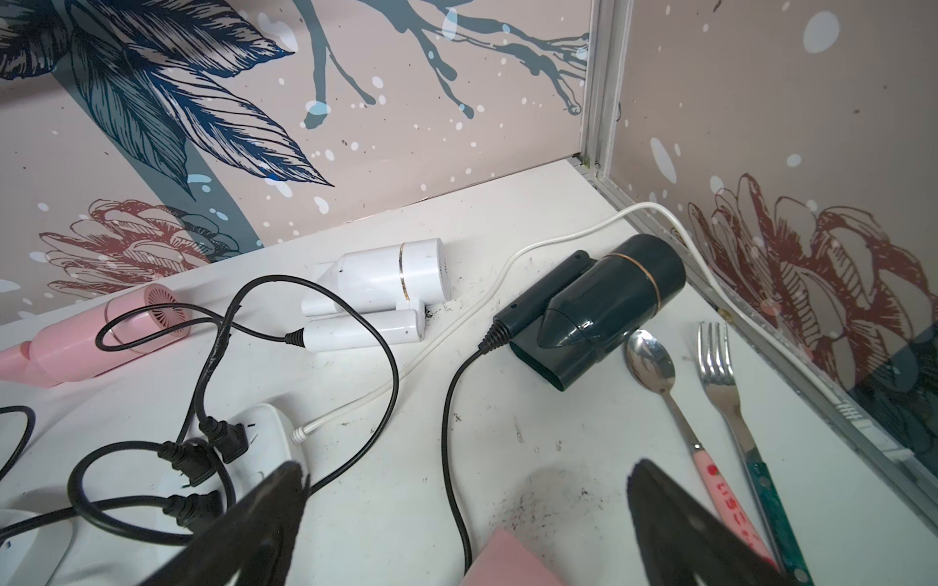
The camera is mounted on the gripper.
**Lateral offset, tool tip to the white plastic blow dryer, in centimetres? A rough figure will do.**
8 cm left

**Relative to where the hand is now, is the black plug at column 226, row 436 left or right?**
left

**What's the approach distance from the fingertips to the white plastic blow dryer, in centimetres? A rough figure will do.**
about 24 cm

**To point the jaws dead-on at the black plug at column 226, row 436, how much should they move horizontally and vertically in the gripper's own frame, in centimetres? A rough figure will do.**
19 cm left / 13 cm down

